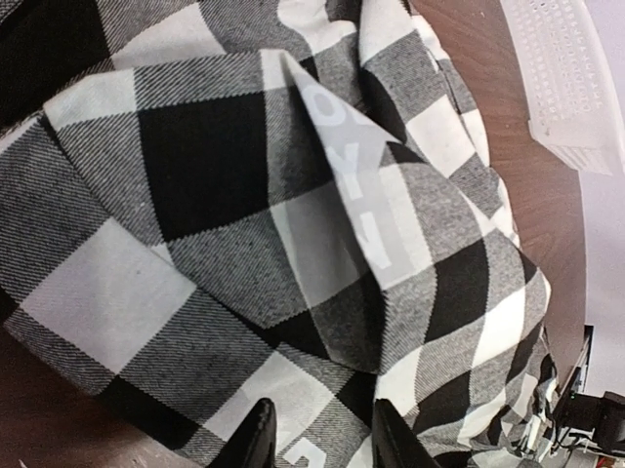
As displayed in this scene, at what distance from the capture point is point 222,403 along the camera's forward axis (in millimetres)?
97

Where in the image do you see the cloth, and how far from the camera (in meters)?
(226, 224), 0.096 meters

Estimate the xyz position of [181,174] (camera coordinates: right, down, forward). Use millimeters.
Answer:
(-38, -19, 83)

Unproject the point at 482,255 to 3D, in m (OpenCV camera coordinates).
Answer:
(0.066, 0.005, 0.123)

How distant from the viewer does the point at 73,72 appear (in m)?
0.07

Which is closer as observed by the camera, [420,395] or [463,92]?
[420,395]

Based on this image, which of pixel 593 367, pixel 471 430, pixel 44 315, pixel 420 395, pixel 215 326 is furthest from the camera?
pixel 593 367

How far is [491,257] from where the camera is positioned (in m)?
0.13

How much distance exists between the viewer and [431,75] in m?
0.15

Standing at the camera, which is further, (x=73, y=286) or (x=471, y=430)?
(x=471, y=430)

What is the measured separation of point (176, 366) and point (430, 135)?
6.29 inches

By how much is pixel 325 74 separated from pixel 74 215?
0.380 feet

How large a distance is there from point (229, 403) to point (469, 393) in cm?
12.4

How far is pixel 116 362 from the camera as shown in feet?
0.25

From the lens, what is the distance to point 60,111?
5.8 centimetres

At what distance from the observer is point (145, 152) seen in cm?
7.6

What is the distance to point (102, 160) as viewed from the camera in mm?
70

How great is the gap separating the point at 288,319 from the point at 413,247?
4.8 cm
